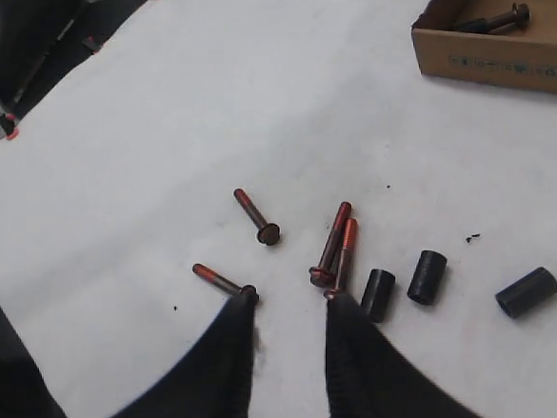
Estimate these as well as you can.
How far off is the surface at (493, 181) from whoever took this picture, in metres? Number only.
0.342
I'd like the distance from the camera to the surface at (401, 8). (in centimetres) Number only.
47.3
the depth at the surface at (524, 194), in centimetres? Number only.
32.8
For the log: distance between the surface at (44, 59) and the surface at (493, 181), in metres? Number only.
1.427
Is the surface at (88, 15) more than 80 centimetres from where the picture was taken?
Yep
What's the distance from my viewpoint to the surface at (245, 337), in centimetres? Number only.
10.0
